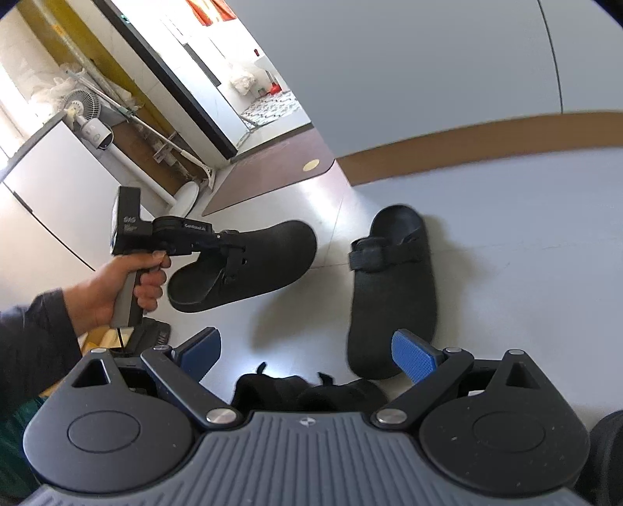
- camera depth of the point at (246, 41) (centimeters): 191.9
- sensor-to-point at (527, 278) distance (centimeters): 30.5
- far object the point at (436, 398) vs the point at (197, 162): point at (197, 162)
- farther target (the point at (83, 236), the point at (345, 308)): point at (83, 236)
